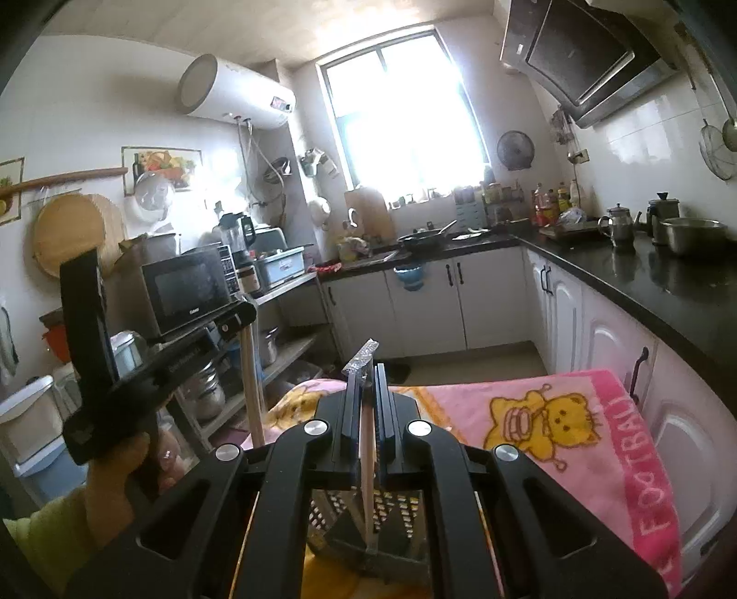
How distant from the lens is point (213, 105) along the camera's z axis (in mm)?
1181

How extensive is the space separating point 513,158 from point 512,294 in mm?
1045

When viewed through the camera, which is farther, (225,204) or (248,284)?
(225,204)

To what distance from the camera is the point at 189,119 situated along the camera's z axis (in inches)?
49.28

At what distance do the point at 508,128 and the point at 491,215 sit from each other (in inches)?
28.15

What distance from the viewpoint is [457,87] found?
5.586 feet

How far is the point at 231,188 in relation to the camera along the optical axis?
5.363ft

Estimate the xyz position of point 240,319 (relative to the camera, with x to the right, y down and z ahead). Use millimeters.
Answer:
(-101, 13, 211)

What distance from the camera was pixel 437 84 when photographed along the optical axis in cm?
175.0

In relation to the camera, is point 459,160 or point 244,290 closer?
point 244,290

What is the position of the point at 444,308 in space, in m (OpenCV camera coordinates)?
(0.467, 0.034, 1.642)

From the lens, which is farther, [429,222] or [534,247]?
[429,222]

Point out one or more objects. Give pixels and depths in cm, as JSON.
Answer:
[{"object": "holder", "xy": [336, 525], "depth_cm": 22.8}]

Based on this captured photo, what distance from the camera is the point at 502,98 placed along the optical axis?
1.545 m

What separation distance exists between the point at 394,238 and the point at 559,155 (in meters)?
1.460

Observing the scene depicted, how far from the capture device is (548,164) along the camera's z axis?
1.567 meters

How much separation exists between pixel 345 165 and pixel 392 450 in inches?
94.53

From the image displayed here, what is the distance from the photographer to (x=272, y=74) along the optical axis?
5.566 ft
